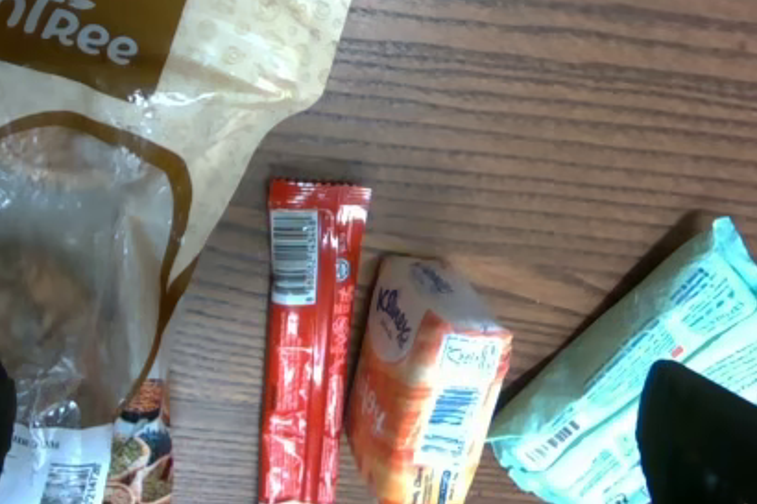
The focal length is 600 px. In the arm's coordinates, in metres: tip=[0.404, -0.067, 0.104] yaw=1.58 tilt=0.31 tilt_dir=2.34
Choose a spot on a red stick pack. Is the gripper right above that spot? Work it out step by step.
Red stick pack: at (314, 209)
Spot straight below the gripper: (240, 203)
Offset right in the image ≈ 0.024 m
Offset up in the image ≈ 0.000 m
Image right, in the arm's axes = (cos(yaw), sin(yaw)) = (cos(1.58), sin(1.58)) = (-0.009, 1.000)
Image up, in the arm's axes = (-sin(yaw), cos(yaw)) = (-1.000, -0.009)
Move = offset right × image right + offset up × image up = 0.024 × (-0.009, 1.000) + 0.000 × (-1.000, -0.009) = (0.000, 0.024) m
Target = tip + move = (0.404, -0.067) + (0.000, 0.024) = (0.404, -0.043) m
Distance to move = √(0.000² + 0.024²) = 0.024 m
Lined up (within 0.02 m)? 0.024 ≥ 0.02, so no
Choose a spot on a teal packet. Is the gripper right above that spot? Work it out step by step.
Teal packet: at (700, 316)
Spot straight below the gripper: (240, 203)
Offset right in the image ≈ 0.170 m
Offset up in the image ≈ -0.046 m
Image right, in the arm's axes = (cos(yaw), sin(yaw)) = (cos(1.58), sin(1.58)) = (-0.009, 1.000)
Image up, in the arm's axes = (-sin(yaw), cos(yaw)) = (-1.000, -0.009)
Move = offset right × image right + offset up × image up = 0.170 × (-0.009, 1.000) + (-0.046) × (-1.000, -0.009) = (0.044, 0.170) m
Target = tip + move = (0.404, -0.067) + (0.044, 0.170) = (0.448, 0.103) m
Distance to move = √(0.044² + 0.170²) = 0.176 m
Lined up (within 0.02 m)? 0.176 ≥ 0.02, so no
